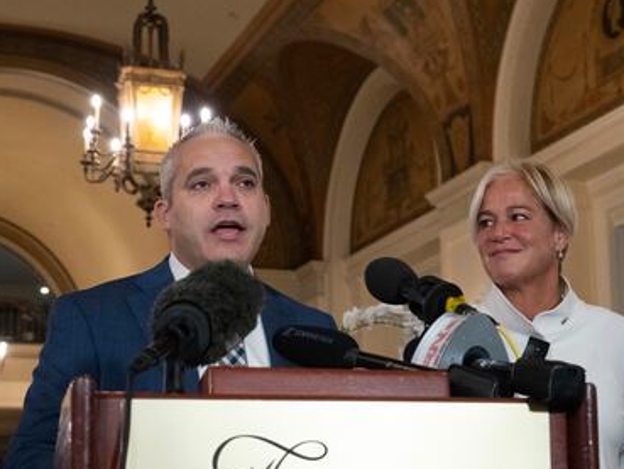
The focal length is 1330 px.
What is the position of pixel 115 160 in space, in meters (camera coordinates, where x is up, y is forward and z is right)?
(0.46, 8.28, -1.21)

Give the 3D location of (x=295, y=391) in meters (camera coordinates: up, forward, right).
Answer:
(-0.15, 1.29, -0.02)

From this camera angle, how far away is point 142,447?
121 centimetres

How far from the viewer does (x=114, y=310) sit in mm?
1801

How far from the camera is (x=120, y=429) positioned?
3.94ft

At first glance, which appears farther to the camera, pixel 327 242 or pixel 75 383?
pixel 327 242

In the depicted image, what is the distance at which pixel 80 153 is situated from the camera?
52.2ft

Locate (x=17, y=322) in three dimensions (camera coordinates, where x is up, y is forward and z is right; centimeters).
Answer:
(-179, 2719, -599)

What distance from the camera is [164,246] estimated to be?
49.9 ft

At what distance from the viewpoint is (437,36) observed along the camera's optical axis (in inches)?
410

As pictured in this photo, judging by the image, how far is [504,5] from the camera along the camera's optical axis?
1001 centimetres

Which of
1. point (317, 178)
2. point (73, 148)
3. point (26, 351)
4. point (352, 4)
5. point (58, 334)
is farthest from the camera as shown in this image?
point (26, 351)

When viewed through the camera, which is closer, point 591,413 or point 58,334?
point 591,413

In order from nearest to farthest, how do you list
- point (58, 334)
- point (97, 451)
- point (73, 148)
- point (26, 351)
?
point (97, 451), point (58, 334), point (73, 148), point (26, 351)

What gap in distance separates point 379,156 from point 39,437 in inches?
449

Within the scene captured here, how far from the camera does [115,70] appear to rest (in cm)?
1327

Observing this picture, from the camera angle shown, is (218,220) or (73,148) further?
(73,148)

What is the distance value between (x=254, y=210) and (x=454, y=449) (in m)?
0.63

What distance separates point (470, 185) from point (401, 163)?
7.60 ft

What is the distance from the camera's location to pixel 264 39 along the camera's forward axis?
39.9 ft

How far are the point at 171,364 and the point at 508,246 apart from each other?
981mm

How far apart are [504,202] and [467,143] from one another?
8.19 metres

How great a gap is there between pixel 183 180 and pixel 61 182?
52.3 ft
